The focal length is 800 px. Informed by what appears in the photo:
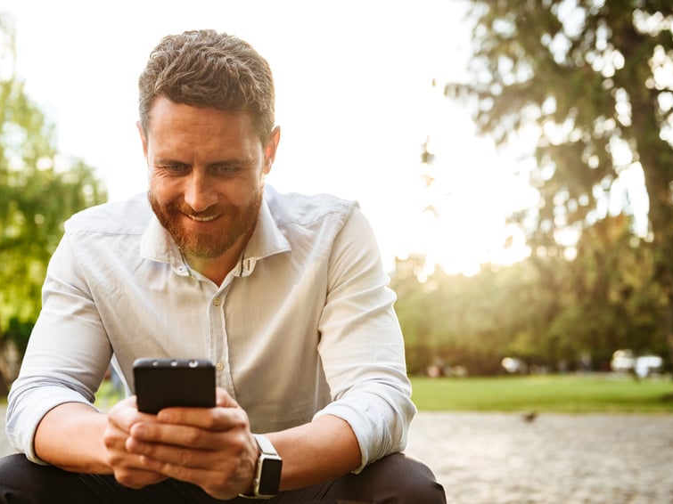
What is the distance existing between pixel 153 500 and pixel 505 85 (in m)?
15.0

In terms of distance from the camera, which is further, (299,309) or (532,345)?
(532,345)

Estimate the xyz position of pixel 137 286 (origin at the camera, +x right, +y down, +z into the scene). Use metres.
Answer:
(-0.59, 0.10, 2.37)

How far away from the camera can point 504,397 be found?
959 inches

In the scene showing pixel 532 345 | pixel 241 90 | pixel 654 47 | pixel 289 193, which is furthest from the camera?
pixel 532 345

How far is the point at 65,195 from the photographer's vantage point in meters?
20.9

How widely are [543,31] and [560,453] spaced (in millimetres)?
8133

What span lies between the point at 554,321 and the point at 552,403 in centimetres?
271

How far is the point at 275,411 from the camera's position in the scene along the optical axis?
2356 millimetres

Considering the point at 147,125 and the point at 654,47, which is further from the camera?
the point at 654,47

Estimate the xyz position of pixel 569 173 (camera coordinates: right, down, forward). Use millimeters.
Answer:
(4428, -1502, 15306)

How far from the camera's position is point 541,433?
504 inches

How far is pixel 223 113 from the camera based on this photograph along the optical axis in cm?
217

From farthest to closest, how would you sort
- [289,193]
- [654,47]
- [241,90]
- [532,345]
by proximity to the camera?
[532,345] → [654,47] → [289,193] → [241,90]

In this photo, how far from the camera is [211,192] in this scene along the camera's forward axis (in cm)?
220

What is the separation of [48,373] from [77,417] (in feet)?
0.87

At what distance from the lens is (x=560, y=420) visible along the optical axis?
15538mm

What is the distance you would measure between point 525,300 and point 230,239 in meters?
17.2

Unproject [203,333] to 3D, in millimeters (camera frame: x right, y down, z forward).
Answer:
(-391, 240, 2342)

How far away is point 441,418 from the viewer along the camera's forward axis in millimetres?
16596

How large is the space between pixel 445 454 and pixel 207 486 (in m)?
8.53

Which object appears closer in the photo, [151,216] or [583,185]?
[151,216]

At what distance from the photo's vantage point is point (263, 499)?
2236 mm
